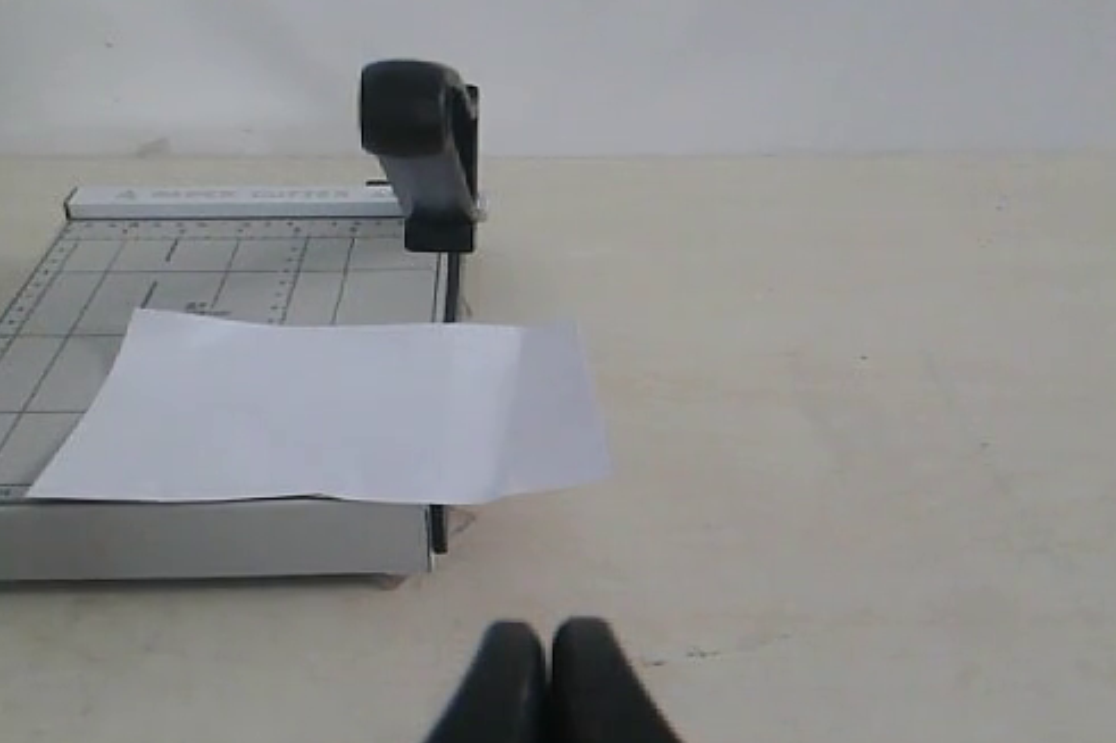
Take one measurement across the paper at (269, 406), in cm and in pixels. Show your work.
True span ≈ 18.0 cm
Endpoints: (92, 405), (597, 409)
Span in the image = sqrt((597 - 92)^2 + (409 - 405)^2) = 505 px
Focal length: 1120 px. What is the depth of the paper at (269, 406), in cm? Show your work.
Distance from the camera = focal length * true span / span in the image = 1120 * 18.0 / 505 = 39.9 cm
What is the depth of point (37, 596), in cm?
37.8
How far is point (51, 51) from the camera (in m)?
0.641
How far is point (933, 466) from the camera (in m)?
0.435
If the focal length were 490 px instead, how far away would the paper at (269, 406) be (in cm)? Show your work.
Distance from the camera = focal length * true span / span in the image = 490 * 18.0 / 505 = 17.5 cm
